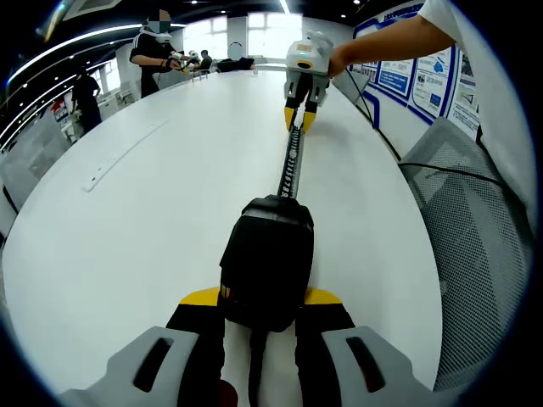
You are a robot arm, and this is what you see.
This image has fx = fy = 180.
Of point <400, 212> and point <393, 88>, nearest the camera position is point <400, 212>.
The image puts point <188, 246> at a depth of 169 millimetres.
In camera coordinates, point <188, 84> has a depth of 925 millimetres.
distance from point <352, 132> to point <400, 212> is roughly 256 millimetres
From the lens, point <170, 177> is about 242 millimetres away.
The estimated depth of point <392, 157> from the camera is 316 millimetres.
